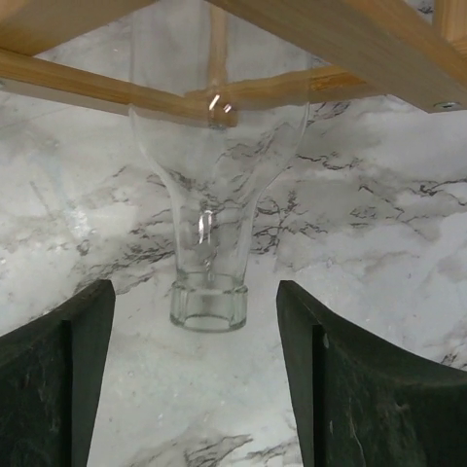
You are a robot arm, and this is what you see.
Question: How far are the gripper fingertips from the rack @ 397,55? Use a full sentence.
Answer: The Euclidean distance from the gripper fingertips to the rack @ 397,55 is 93 mm.

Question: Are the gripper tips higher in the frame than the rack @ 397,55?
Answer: No.

